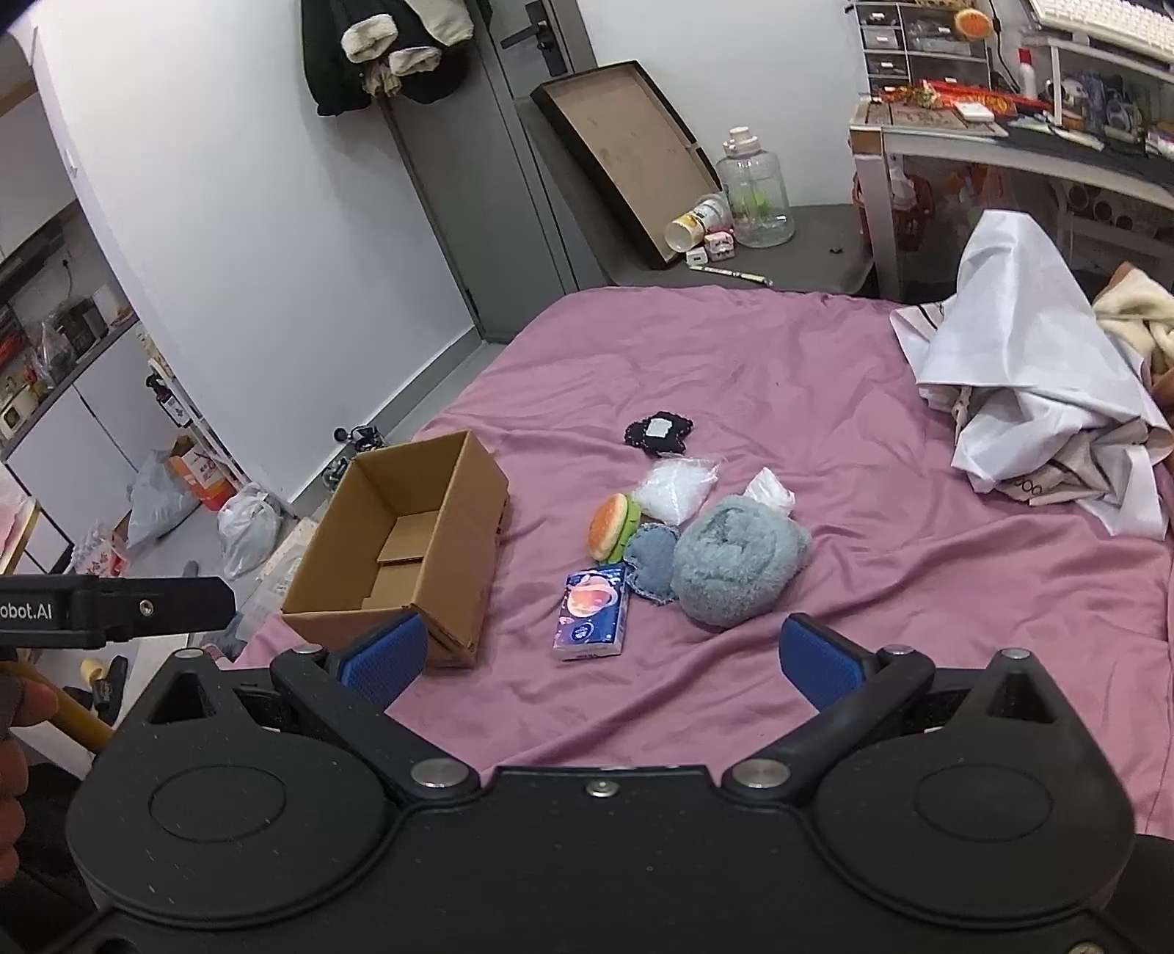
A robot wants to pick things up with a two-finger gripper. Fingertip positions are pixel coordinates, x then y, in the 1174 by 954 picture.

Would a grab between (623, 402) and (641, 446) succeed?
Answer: No

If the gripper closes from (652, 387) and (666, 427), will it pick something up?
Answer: No

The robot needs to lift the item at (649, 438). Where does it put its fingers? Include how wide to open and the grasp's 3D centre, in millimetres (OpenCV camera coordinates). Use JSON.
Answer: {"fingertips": [[643, 414], [668, 461]], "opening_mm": 83, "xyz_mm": [55, -49, 555]}

